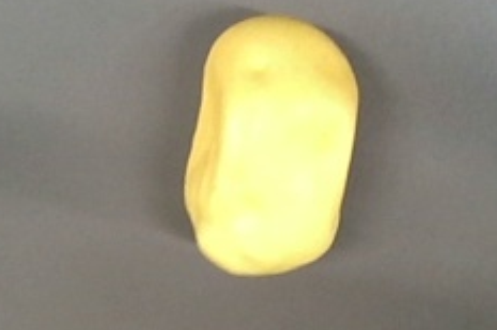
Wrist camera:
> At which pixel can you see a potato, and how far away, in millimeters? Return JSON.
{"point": [273, 144], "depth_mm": 294}
